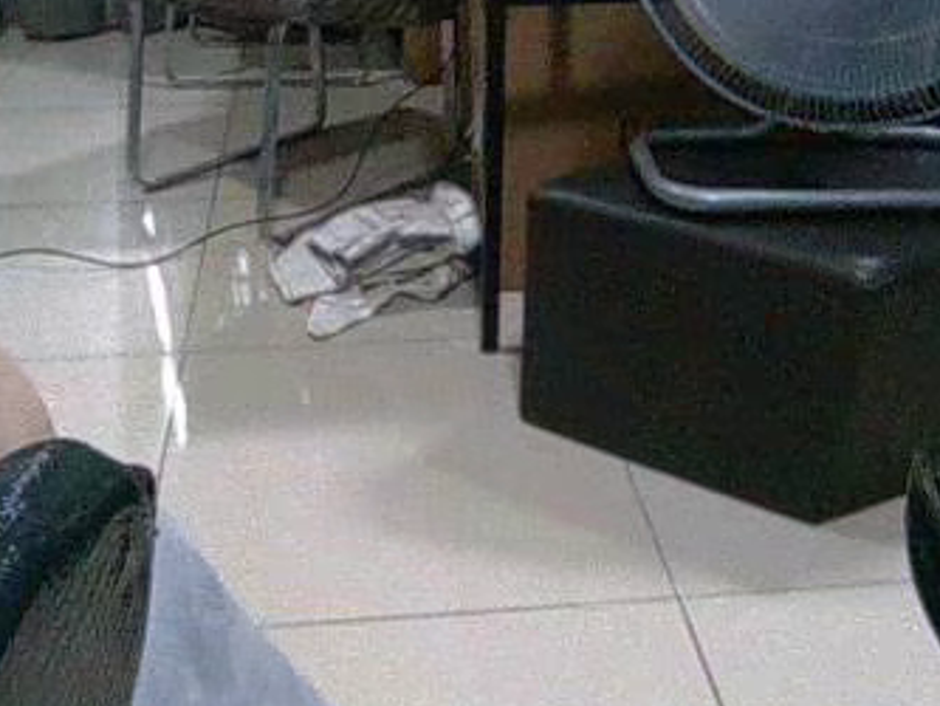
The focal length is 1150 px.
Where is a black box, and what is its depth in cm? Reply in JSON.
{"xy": [921, 320], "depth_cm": 106.9}
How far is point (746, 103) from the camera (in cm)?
110.5
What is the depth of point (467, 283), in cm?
158.3
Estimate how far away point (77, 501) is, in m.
0.08
